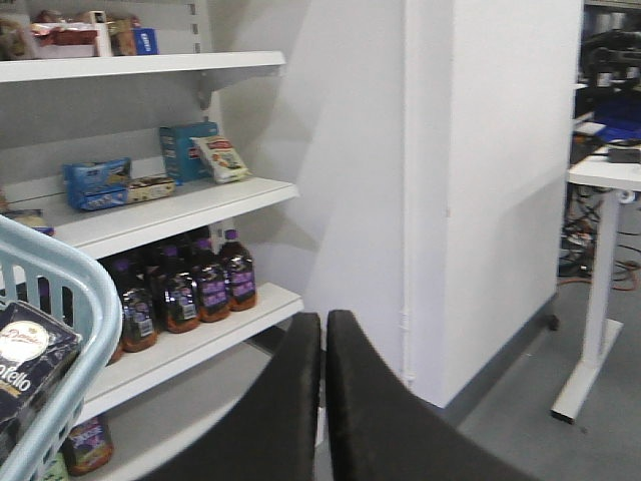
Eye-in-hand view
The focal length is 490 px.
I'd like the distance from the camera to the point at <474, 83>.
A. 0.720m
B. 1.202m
B

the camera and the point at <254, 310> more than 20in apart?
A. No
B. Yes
B

